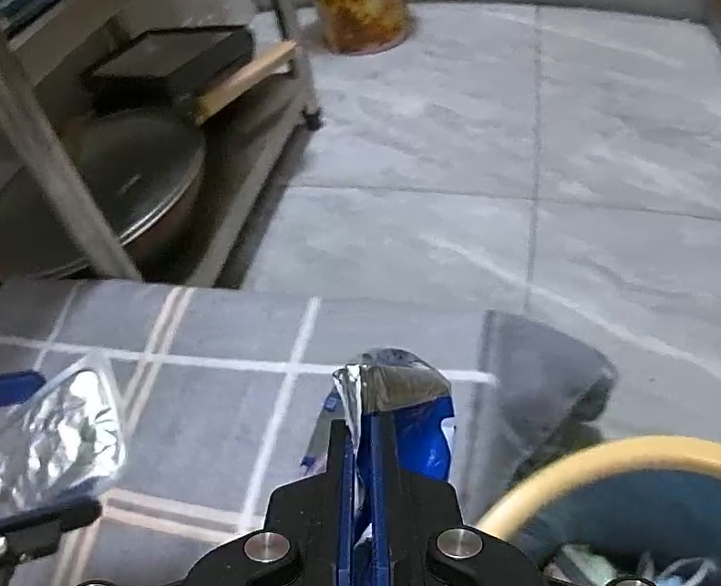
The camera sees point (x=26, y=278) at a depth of 52.8 cm.
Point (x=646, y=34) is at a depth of 109.9 cm.
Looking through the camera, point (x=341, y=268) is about 77.8 cm away.
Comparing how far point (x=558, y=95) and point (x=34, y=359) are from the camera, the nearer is point (x=34, y=359).
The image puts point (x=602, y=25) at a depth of 113.6 cm.
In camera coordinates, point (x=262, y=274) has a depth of 79.5 cm.
